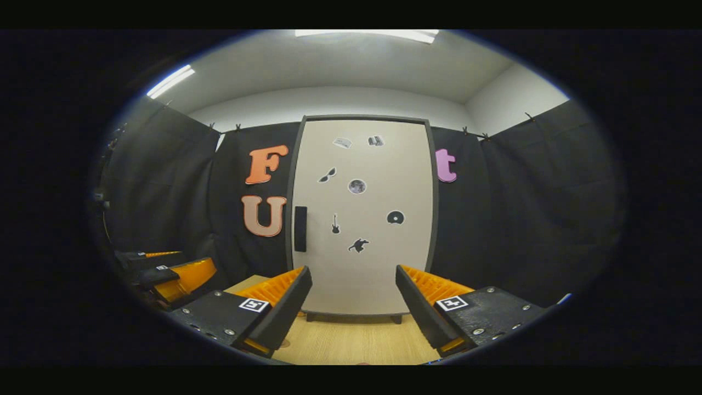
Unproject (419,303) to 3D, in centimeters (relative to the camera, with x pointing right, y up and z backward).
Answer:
(4.1, -6.9, -8.2)

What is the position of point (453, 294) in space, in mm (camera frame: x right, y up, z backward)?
(63, -65, -80)

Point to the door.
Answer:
[362, 219]

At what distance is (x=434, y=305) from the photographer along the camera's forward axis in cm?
7.0

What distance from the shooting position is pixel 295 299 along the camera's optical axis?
0.10m

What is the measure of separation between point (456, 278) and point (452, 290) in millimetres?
1173

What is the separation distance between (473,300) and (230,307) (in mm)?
125

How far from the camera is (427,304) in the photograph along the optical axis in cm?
7.5

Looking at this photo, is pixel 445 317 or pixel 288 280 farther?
pixel 288 280

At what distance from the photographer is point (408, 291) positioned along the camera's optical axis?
107 mm

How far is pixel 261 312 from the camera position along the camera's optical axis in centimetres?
6.1

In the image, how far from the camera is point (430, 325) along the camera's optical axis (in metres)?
0.06

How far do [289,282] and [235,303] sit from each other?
0.06m

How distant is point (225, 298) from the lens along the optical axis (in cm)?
6.3

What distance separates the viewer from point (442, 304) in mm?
65

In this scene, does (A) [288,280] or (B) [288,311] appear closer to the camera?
(B) [288,311]
